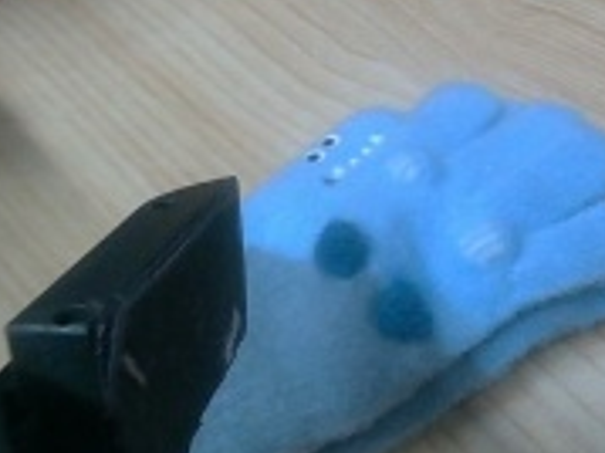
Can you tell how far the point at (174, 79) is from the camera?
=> 249 millimeters.
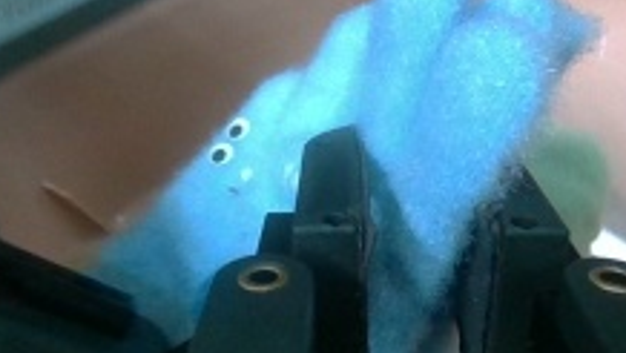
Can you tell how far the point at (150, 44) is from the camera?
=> 198 millimeters.
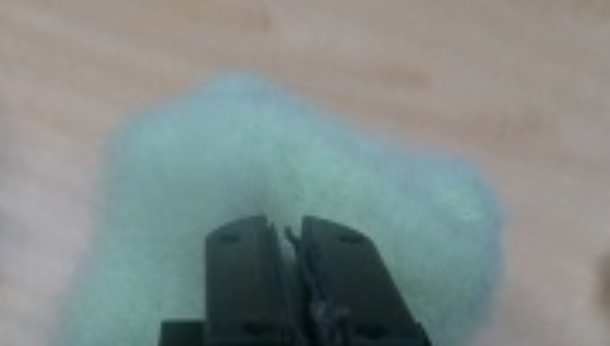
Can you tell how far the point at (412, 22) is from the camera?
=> 244 millimeters.
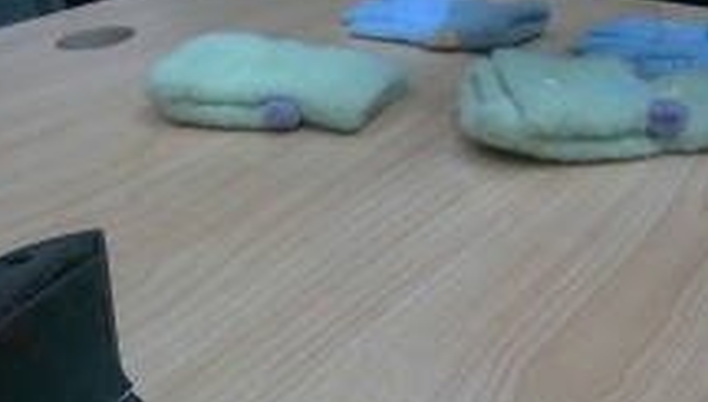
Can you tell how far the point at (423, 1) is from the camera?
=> 458 millimeters.
